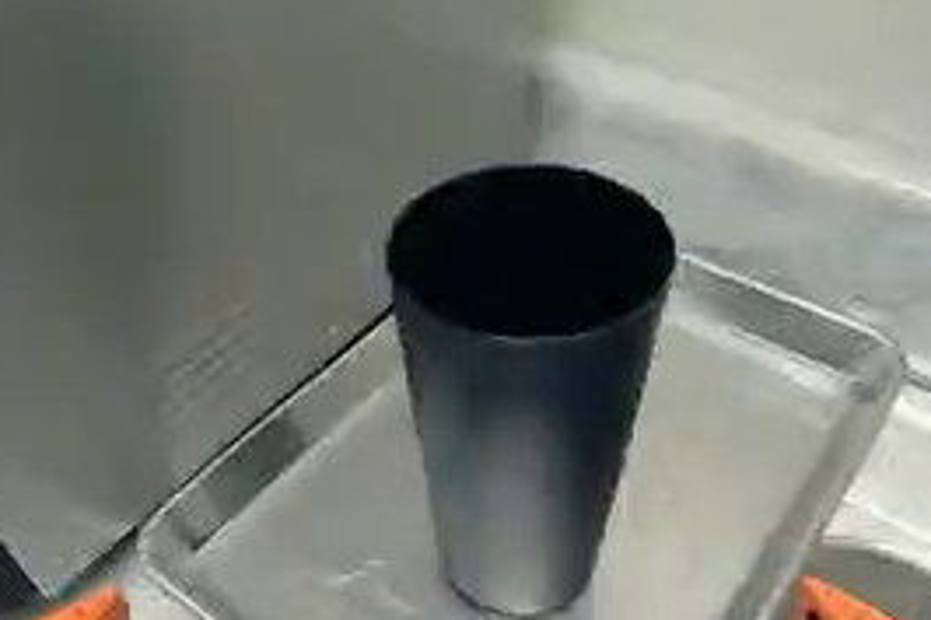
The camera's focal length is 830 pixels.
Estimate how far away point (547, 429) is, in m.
0.25
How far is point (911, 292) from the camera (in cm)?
42.9
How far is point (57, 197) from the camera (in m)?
0.25
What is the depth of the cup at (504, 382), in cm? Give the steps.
Physical size ≈ 7.5 cm
Opposite edges: (404, 356), (635, 416)
Apparent size = √((635 − 404)² + (416 − 356)²) = 239 px
Distance from the camera = focal length × physical size ÷ apparent size = 830 × 7.5 ÷ 239 = 26.0 cm
